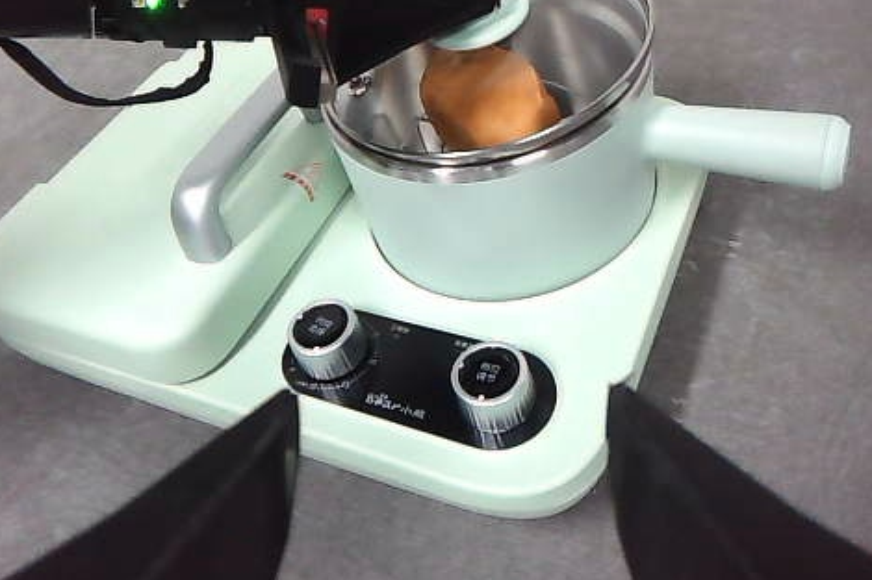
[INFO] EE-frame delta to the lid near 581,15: right 0.066 meters, then up 0.014 meters, then forward 0.317 meters
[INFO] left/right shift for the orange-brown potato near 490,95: right 0.019 meters
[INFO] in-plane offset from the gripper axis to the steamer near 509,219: right 0.026 meters, then down 0.059 meters
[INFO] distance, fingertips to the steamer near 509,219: 0.237 meters
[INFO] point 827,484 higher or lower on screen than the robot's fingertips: lower
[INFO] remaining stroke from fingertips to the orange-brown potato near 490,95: 0.267 meters
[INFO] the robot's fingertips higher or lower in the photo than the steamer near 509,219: lower
